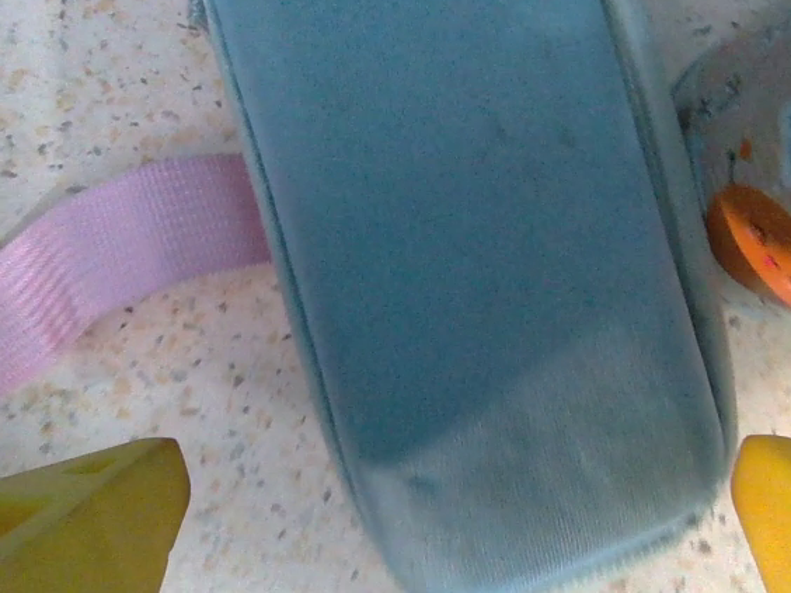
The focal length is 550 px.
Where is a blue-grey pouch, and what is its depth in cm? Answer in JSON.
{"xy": [463, 201], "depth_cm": 10.0}
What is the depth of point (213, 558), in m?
0.126
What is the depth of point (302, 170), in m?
0.100
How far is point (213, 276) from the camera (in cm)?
12.8
